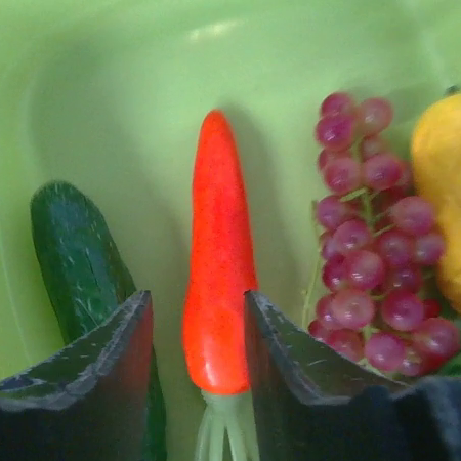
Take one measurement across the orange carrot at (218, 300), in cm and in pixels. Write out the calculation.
Real size ≈ 18.1 cm
Edge pixels: (213, 111), (223, 448)
Size in pixels = √((223 - 213)² + (448 - 111)²) = 337 px
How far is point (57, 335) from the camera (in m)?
0.225
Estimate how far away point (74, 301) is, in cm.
20.5
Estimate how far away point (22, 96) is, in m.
0.242
